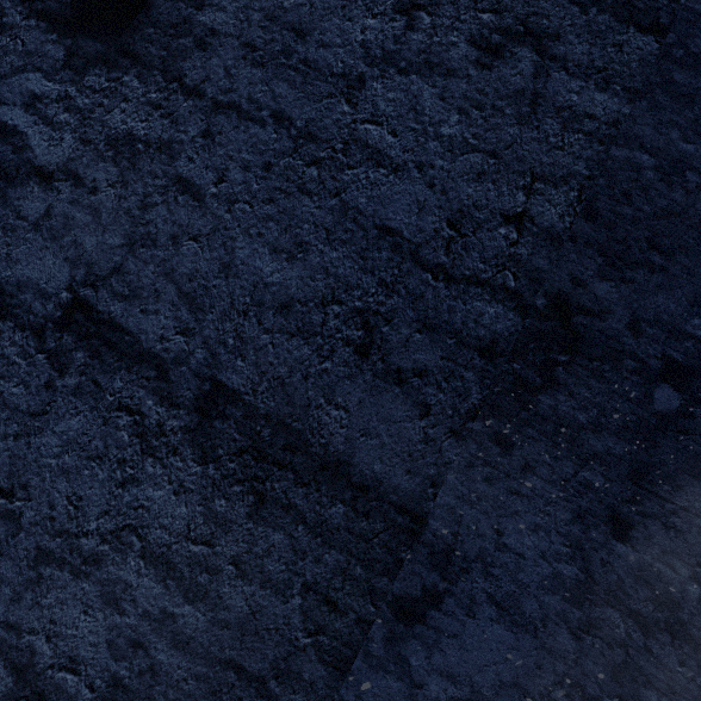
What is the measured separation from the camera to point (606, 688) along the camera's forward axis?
289 centimetres

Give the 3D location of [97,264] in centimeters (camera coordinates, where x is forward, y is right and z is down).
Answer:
(117, -78, -27)

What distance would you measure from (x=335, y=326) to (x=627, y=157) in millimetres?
3953

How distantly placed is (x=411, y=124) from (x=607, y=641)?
3882 mm

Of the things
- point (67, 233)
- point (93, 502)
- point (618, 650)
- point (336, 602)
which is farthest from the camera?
point (618, 650)

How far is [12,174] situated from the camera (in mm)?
1221

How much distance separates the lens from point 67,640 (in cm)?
107

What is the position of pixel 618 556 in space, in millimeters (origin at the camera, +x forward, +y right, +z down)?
(3128, 2165, 1660)

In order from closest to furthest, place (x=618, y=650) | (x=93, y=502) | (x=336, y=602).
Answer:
1. (x=336, y=602)
2. (x=93, y=502)
3. (x=618, y=650)

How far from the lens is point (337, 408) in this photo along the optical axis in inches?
42.3

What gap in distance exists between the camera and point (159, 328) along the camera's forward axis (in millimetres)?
1135

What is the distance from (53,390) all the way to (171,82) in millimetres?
1033

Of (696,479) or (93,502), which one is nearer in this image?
(93,502)

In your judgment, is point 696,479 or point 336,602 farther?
point 696,479

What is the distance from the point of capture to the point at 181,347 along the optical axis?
1124 millimetres

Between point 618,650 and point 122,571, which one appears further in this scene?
point 618,650

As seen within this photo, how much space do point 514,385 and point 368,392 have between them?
2.72m

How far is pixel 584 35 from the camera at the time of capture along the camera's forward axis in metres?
1.12

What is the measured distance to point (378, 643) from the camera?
3.28m

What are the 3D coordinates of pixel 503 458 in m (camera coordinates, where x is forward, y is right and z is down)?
(3.34, 1.33, 0.94)

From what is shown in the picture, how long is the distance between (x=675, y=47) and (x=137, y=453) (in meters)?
5.49

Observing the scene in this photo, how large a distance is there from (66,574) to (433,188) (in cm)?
152

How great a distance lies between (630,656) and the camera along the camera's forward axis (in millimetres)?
2882
